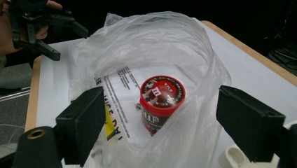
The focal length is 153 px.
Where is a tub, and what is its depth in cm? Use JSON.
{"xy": [161, 102], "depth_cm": 20.2}
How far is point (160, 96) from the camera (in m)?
0.207
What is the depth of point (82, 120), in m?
0.067
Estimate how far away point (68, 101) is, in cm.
29.1
